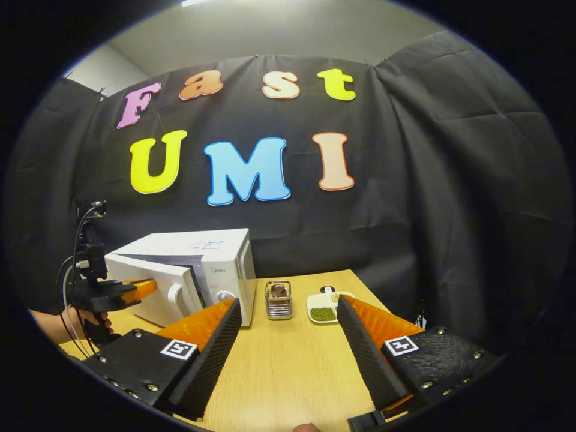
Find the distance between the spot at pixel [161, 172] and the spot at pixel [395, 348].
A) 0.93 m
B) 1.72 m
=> A
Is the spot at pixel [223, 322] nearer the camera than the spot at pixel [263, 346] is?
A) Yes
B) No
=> A
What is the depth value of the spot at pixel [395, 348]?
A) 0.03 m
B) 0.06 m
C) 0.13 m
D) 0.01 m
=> B
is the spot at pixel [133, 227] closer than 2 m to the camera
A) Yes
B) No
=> A
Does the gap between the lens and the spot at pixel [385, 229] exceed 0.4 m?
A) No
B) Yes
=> B
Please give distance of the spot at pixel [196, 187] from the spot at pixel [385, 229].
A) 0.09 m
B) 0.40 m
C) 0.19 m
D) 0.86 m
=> D
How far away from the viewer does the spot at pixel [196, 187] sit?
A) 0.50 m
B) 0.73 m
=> B
